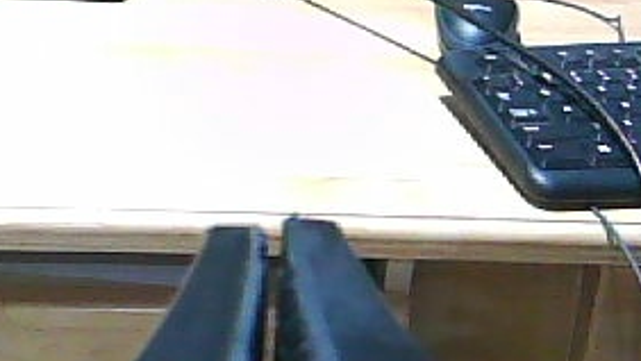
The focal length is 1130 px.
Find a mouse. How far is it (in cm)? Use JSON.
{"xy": [494, 12], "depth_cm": 81.8}
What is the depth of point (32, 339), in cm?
61.9
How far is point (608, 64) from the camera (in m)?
0.727
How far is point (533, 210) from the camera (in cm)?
61.3
